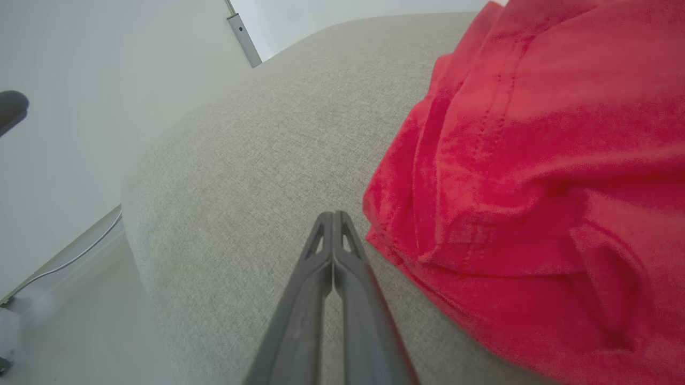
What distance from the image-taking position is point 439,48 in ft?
0.71

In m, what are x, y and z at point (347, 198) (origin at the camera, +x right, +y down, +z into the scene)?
(0.002, -0.007, 0.148)

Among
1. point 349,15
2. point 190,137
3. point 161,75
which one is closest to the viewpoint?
point 190,137

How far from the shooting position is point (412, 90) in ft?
0.61

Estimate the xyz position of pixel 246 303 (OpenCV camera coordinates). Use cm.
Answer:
(-5.1, 4.9, 13.9)

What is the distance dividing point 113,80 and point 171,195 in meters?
0.69

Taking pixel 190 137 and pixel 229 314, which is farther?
pixel 190 137

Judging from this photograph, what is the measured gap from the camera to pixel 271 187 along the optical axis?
0.602ft

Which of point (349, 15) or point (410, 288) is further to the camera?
point (349, 15)

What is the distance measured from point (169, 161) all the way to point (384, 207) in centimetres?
28.9

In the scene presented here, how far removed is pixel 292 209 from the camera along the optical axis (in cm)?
16.3

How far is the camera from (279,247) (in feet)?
0.49

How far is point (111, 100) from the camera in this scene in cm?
65.7

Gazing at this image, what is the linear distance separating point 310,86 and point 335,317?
22.1 cm

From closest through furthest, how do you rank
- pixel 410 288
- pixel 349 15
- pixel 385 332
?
1. pixel 385 332
2. pixel 410 288
3. pixel 349 15

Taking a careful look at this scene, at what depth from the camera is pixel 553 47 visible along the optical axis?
3.91 inches

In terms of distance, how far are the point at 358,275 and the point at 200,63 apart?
1.04 metres

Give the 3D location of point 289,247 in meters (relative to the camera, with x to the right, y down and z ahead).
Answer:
(-0.030, 0.020, 0.147)

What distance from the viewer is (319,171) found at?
172 mm

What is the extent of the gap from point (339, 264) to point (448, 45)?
223mm

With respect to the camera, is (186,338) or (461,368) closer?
(461,368)

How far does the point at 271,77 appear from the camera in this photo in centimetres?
32.8

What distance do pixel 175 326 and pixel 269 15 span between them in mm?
977
